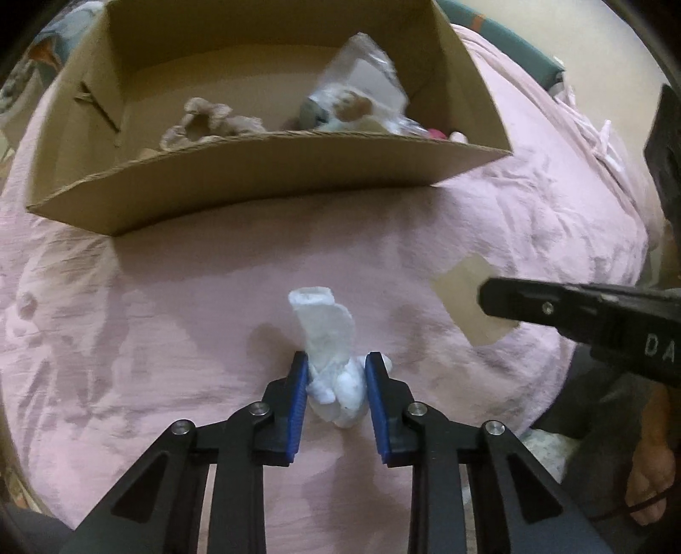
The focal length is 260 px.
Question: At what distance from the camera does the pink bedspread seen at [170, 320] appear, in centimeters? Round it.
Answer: 13 cm

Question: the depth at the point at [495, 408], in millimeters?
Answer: 125 mm

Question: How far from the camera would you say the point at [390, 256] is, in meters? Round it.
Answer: 0.17 m

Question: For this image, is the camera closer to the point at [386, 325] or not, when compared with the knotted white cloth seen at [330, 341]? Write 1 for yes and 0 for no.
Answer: 0

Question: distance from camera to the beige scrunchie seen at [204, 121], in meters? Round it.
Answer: 0.15 m

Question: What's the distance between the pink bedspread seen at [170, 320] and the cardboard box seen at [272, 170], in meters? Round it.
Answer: 0.10 m

